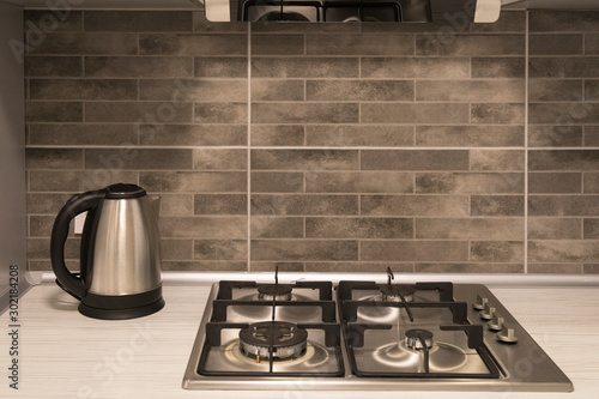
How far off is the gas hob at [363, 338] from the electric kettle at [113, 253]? approximately 0.47 meters
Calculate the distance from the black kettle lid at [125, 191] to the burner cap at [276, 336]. approximately 0.40 meters
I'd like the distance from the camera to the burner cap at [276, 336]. approximately 1.73 meters
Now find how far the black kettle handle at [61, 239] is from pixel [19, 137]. approximately 0.32 meters
